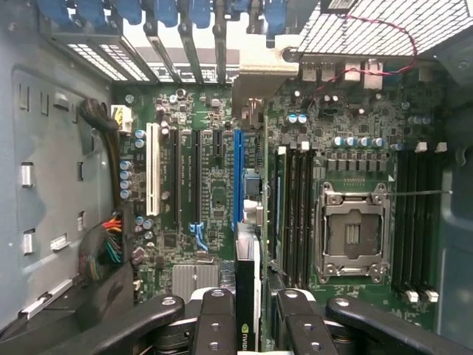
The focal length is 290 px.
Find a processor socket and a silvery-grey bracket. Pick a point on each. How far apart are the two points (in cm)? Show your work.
Processor socket: pixel (352, 233), depth ~ 29.0 cm
Silvery-grey bracket: pixel (259, 80), depth ~ 12.3 cm
Difference in the image plane ~ 14.3 cm
Depth difference = 29.0 - 12.3 = 16.7 cm
Total distance = sqrt(difference in the image plane**2 + depth difference**2) = sqrt(14.3**2 + 16.7**2) = 22.0 cm
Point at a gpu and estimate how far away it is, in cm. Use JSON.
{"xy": [247, 296], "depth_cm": 12.3}
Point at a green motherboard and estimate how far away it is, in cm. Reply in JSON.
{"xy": [214, 200], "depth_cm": 28.6}
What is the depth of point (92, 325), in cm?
18.7
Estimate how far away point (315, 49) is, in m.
0.238
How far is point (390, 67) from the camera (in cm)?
26.8
